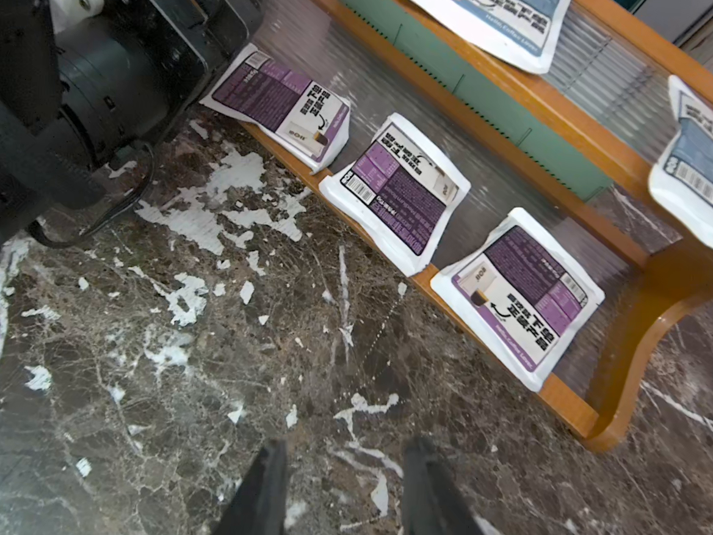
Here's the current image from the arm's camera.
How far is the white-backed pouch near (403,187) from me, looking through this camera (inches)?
12.8 inches
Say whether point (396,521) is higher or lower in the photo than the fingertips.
lower
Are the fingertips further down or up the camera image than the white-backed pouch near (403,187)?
down
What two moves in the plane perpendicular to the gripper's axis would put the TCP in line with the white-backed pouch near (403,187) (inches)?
right: 1.7 inches; down: 1.2 inches
